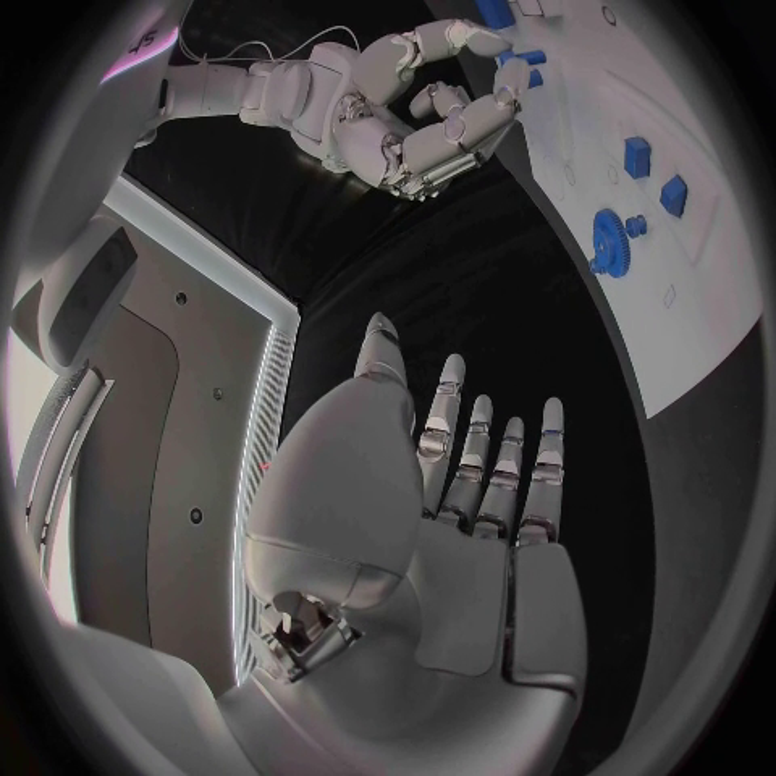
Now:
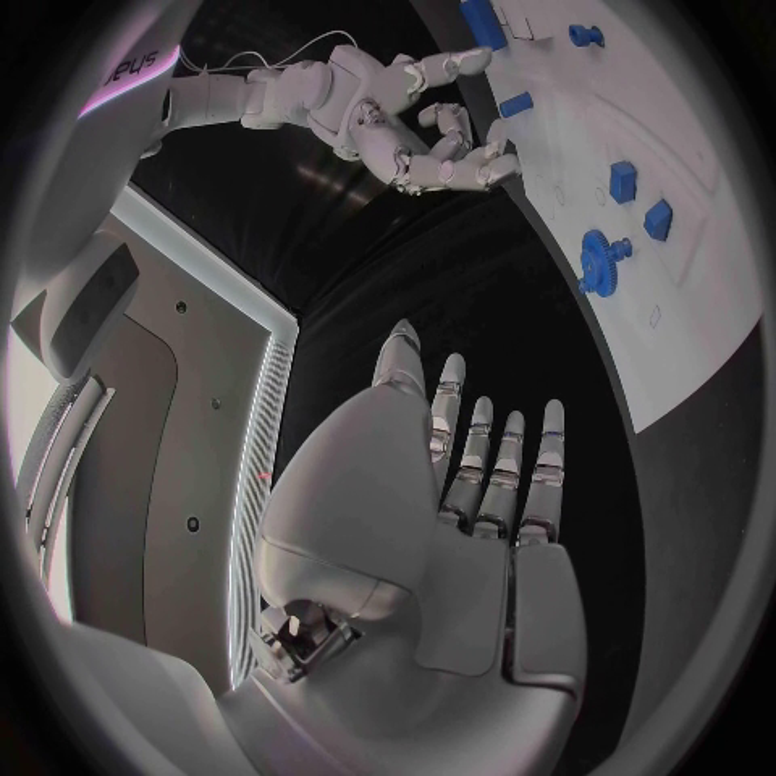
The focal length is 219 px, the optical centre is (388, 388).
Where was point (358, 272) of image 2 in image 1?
[359, 260]
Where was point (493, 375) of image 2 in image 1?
[498, 363]
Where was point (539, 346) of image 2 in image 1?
[545, 334]
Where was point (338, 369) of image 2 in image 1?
[340, 358]
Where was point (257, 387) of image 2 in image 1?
[259, 377]
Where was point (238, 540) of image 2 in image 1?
[241, 533]
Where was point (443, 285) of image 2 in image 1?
[447, 271]
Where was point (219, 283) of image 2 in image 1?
[218, 274]
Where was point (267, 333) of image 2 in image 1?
[268, 323]
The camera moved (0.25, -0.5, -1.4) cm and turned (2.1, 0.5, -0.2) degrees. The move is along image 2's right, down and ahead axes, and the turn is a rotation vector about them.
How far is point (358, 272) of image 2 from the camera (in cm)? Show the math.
Same point in image 1: (359, 260)
Lens distortion: too large to triangulate
Depth by eye ≈ 123.6 cm
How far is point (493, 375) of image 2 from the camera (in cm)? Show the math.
Same point in image 1: (498, 363)
Lens distortion: too large to triangulate
Depth by eye ≈ 62.2 cm
